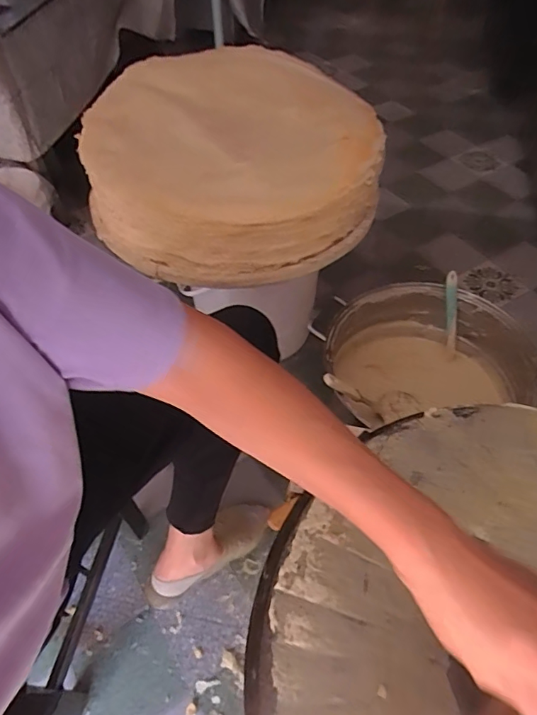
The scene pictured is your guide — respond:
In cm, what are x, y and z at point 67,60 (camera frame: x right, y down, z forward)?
(-51.7, -76.5, 125.7)

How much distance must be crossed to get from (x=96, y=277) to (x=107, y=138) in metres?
0.578

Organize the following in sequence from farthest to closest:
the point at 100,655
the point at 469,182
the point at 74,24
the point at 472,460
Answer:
the point at 469,182
the point at 74,24
the point at 100,655
the point at 472,460

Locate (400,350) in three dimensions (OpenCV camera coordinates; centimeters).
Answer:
(28.9, -1.6, 106.9)

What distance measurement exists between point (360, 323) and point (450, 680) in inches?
28.55

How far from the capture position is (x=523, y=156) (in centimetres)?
154.0

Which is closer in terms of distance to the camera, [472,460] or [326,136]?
[472,460]

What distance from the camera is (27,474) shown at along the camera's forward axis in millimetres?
284

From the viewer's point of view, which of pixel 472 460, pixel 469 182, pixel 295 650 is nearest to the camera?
pixel 295 650

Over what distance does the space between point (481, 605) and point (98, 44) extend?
152.7cm

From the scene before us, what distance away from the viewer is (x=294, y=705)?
37.3 cm

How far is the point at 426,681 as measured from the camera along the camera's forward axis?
1.222ft

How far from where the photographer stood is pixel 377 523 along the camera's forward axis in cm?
29.2

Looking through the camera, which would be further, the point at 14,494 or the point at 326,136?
the point at 326,136

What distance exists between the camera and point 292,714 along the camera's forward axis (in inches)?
14.52

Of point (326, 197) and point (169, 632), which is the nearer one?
point (326, 197)

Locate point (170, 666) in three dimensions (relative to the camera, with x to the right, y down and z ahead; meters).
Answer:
(-0.154, 0.484, 0.764)

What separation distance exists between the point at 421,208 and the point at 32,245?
1423 millimetres

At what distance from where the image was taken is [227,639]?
784 mm

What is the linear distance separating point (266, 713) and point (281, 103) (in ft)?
2.726

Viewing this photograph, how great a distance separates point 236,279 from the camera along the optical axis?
29.76 inches

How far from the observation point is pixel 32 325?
26.4cm

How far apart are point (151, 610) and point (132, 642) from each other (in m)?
0.053
